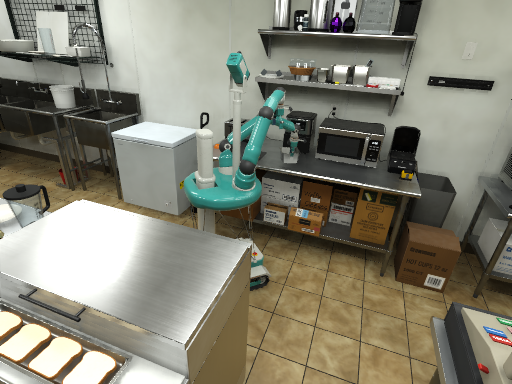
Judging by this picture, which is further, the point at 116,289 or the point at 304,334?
the point at 304,334

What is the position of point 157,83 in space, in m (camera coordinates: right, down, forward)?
(-1.098, -1.209, 3.348)

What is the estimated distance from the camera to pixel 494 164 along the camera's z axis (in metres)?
2.553

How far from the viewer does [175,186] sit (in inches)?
121.69

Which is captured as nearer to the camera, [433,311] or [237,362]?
[237,362]

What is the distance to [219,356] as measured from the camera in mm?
1110

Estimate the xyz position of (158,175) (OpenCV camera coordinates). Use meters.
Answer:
(-1.009, -0.171, 3.107)

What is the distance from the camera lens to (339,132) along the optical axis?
246.4 centimetres

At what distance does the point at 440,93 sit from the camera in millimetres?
2477

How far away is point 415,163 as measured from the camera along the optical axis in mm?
2390

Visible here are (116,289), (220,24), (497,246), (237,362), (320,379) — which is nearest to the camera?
(116,289)

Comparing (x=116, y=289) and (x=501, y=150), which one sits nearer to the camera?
(x=116, y=289)

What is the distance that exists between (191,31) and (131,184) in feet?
5.592

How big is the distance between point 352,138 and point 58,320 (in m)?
2.218

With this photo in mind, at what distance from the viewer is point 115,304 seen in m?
0.908

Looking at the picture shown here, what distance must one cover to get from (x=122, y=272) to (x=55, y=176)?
3.765 meters

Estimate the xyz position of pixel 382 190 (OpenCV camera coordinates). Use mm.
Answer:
(930, -11, 2207)

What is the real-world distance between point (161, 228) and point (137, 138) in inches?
79.02

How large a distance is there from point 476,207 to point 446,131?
780mm

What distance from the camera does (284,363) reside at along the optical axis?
1.843 meters

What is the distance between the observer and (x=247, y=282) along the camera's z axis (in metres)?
1.282

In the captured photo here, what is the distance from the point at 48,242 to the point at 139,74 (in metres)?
2.741

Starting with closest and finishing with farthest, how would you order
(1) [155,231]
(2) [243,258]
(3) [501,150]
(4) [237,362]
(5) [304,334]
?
(2) [243,258] → (1) [155,231] → (4) [237,362] → (5) [304,334] → (3) [501,150]
